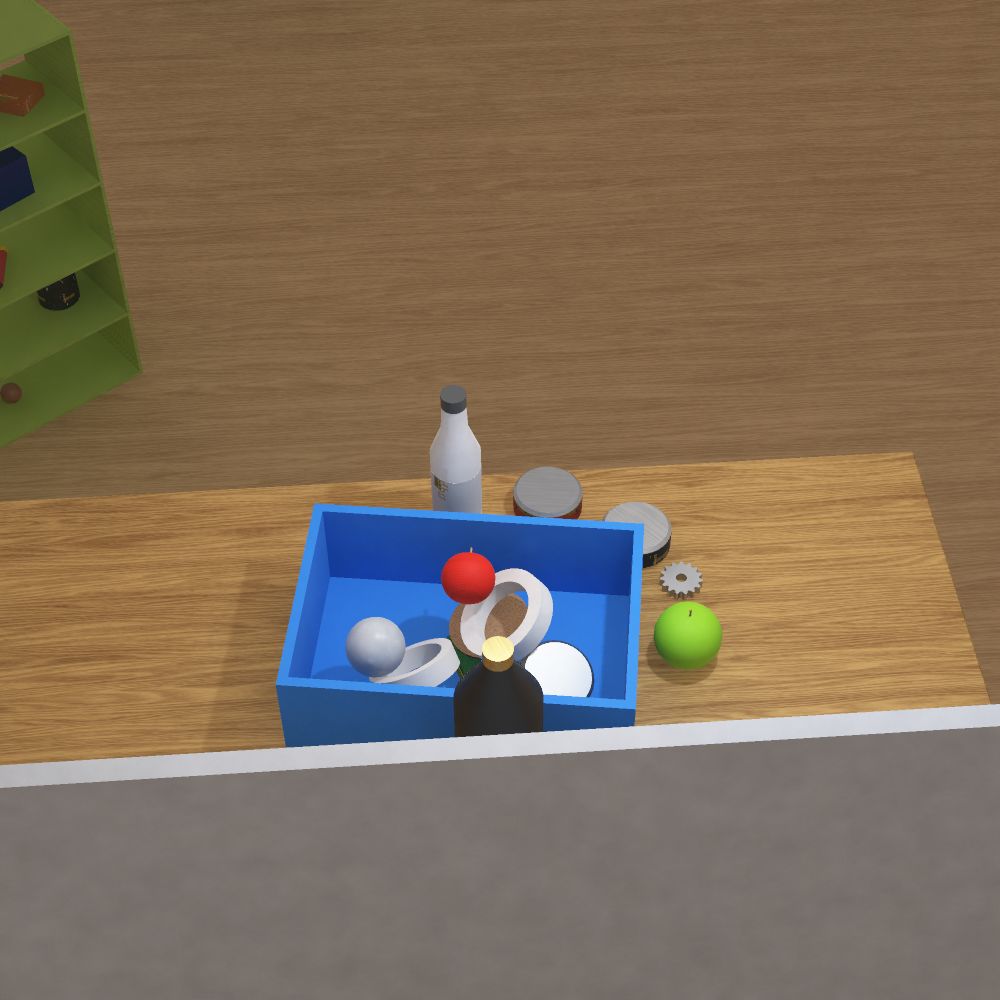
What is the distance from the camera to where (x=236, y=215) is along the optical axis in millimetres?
4076

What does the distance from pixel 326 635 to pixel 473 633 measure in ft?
0.627

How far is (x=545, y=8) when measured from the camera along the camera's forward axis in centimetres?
463.9

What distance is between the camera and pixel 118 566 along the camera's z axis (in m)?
2.171

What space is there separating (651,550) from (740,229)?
203.7 cm

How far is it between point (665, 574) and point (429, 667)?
34.1 cm

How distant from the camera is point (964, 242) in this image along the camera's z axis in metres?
3.997

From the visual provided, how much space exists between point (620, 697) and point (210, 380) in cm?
189.3

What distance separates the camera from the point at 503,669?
5.552 ft

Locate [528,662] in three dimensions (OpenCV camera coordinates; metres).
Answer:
(0.031, 0.179, 1.983)

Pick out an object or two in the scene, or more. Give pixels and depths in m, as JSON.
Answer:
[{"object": "gear", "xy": [681, 587], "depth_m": 2.129}, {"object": "ball", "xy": [375, 647], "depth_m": 1.960}]

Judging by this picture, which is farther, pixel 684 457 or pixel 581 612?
pixel 684 457

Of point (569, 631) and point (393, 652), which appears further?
point (569, 631)

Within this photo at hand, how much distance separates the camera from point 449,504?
213.2 centimetres

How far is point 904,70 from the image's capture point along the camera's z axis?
174.93 inches

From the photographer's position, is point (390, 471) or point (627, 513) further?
point (390, 471)

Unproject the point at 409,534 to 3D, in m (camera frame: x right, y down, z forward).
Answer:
(-0.105, 0.040, 2.085)

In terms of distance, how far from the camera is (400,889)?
1.461 m
